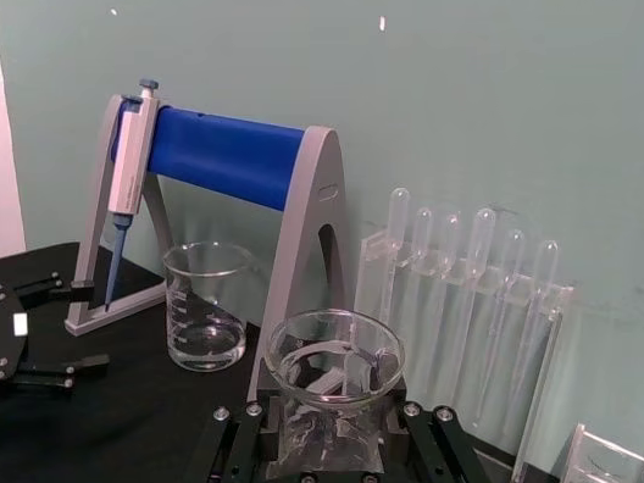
**Question:** What's the range from the camera to the surface at x=277, y=182? In inches, please.
**Answer:** 15.7

**Question:** What depth would a depth sensor at the camera report for the surface at x=267, y=168? In inches, please.
**Answer:** 15.9

**Question:** Based on this photo, what's the distance between the surface at x=612, y=478 and the surface at x=595, y=175? In inches, please.
**Answer:** 9.4

**Question:** Estimate depth: the surface at x=475, y=427. In inches, please.
**Answer:** 18.0

**Question:** I need to know which is nearer the camera, the surface at x=595, y=175 or the surface at x=181, y=393.
**Answer:** surface at x=595, y=175

**Question:** distance from camera to the surface at x=612, y=478? In inches, please.
**Answer:** 15.3

